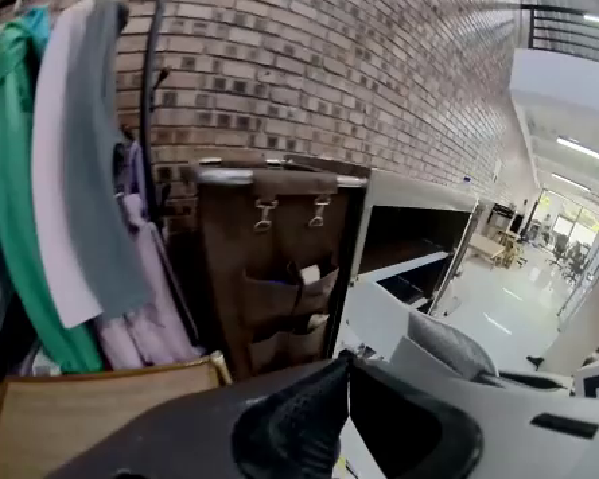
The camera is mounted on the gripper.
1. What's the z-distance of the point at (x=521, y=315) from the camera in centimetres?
148 centimeters
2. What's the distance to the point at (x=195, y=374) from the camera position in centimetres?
39 centimeters
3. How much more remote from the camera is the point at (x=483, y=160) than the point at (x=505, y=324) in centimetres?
39 centimeters
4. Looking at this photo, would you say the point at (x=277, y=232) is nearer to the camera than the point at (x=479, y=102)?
yes
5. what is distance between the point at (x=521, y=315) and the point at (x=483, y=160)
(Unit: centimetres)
204 centimeters
